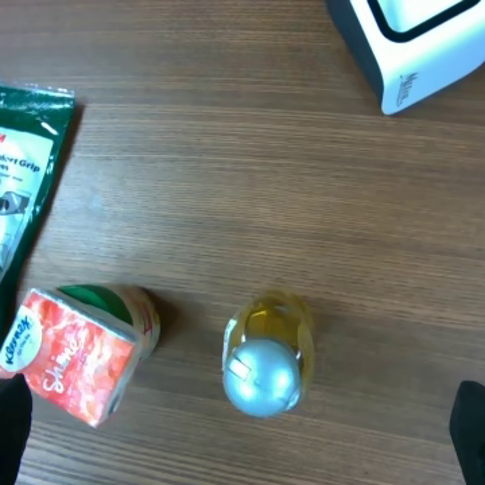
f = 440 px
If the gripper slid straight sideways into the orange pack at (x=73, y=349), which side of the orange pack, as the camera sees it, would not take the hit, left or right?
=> left
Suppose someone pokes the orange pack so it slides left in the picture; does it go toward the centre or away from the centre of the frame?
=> away from the centre
